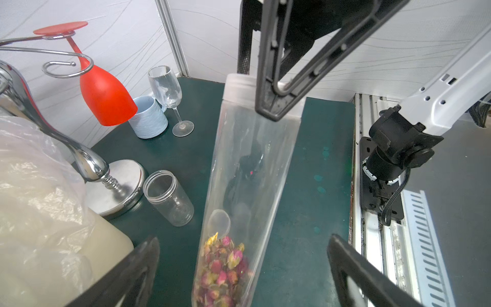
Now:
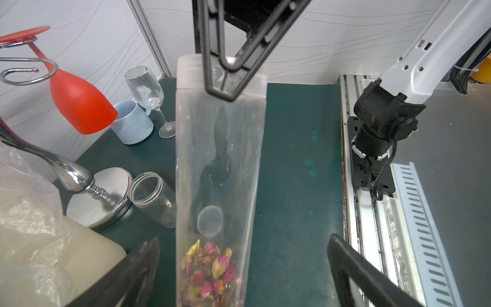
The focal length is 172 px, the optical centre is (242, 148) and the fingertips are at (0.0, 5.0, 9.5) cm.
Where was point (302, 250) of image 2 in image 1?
[305, 265]
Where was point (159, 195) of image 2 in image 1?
[172, 193]
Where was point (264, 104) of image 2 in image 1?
[299, 123]
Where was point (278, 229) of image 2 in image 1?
[283, 241]
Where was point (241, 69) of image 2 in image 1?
[288, 95]
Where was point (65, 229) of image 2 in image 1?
[90, 219]
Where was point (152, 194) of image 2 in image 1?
[166, 192]
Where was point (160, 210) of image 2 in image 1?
[168, 207]
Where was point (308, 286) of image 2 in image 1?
[308, 302]
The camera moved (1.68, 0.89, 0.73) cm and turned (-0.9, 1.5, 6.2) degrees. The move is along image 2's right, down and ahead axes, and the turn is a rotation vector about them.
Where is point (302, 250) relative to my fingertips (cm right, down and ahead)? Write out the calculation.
Match in image 1: (305, 265)
Lens distortion: small
Without the rotation = (305, 265) rotated by (0.9, -1.5, -6.2) degrees = (311, 253)
Shift in x = 311 − 302 = 9 px, too small to triangulate
Depth by eye ≈ 29.4 cm
Right of the camera ≈ 10.3 cm
Down from the camera ≈ 16.3 cm
Offset = (right, down, depth) − fingertips = (10.3, 16.3, 29.4) − (0.0, 5.0, 9.5) = (10.3, 11.3, 19.9) cm
Is that point where the fingertips would close? no
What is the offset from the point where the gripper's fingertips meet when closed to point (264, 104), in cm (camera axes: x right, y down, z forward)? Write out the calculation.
Match in image 1: (299, 123)
Lens distortion: small
Without the rotation = (299, 123) rotated by (0.9, -1.5, -6.2) degrees = (291, 115)
Shift in x = 291 − 264 = 27 px
Pixels from centre = 291 − 242 = 49 px
Depth = (focal length × move right − pixels from centre × move ahead) ÷ shift = (172 × 1.68 − 49 × 0.73) ÷ 27 = (288.96 − 35.77) ÷ 27 = 253.19 ÷ 27 = 9.4 cm
Right of the camera ≈ 1.2 cm
Down from the camera ≈ -2.2 cm
Offset = (right, down, depth) − fingertips = (1.2, -2.2, 9.4) − (0.0, 5.0, 9.5) = (1.2, -7.2, -0.1) cm
Is that point where the fingertips would close? no
